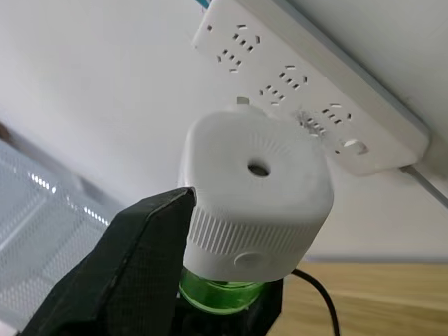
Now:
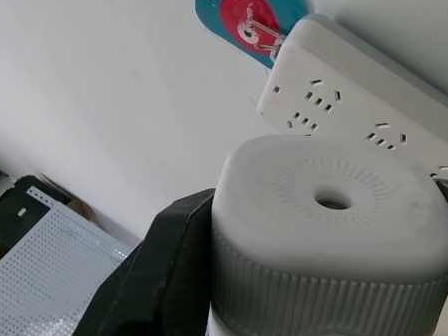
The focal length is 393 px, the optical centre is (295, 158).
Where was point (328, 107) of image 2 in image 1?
[250, 48]
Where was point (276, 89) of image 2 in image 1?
[209, 28]
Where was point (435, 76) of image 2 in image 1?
[335, 34]
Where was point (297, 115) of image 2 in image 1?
[225, 52]
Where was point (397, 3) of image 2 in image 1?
out of view
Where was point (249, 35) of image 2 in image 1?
out of view
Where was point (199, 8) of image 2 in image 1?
out of view
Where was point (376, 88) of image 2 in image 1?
[287, 38]
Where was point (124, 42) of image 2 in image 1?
out of view
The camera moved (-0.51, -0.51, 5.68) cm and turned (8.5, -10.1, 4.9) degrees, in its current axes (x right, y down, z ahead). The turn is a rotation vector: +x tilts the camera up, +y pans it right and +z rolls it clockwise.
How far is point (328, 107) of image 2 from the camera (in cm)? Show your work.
In image 1: (250, 48)
Lens distortion: small
Without the rotation = (250, 48) rotated by (-8.5, 10.1, -4.9) degrees = (313, 110)
Parallax in x = 313 - 328 = -15 px
Pixels from centre = 313 - 295 = 18 px
Depth = (focal length * move right - pixels from centre * move ahead) / parallax = (393 * (-0.51) - 18 * 5.68) / (-15) = (-200.43 - 102.24) / (-15) = -302.67 / (-15) = 20.2 cm
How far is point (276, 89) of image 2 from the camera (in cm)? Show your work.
In image 1: (209, 28)
Lens distortion: small
Without the rotation = (209, 28) rotated by (-8.5, 10.1, -4.9) degrees = (274, 97)
Parallax in y = 97 - 89 = 8 px, too small to triangulate
Depth by eye ≈ 21.1 cm
